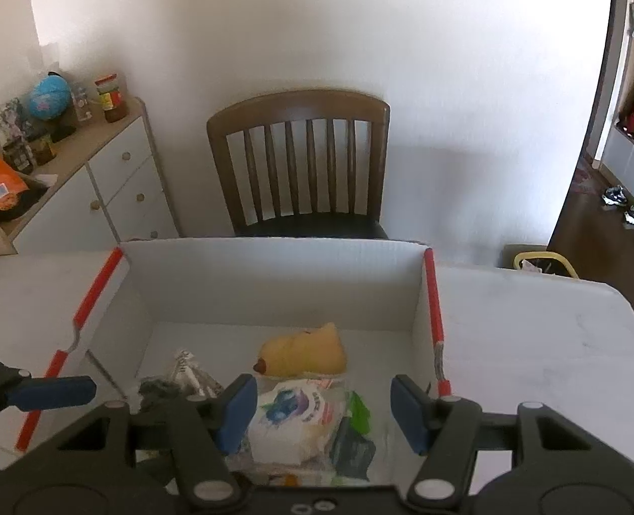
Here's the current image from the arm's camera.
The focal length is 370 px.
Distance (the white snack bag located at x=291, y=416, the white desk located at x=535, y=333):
27.3 centimeters
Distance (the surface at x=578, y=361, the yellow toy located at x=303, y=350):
28.4 centimeters
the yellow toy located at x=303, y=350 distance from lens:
28.9 centimeters
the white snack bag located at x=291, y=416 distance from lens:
22.1 centimeters
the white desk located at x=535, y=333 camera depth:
33.9 centimeters
